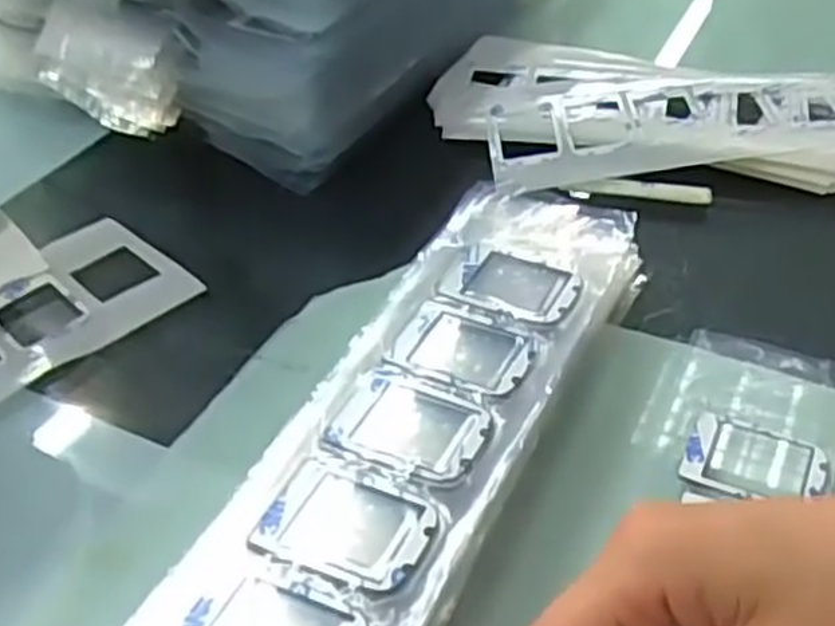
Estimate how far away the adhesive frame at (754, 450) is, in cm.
35.0
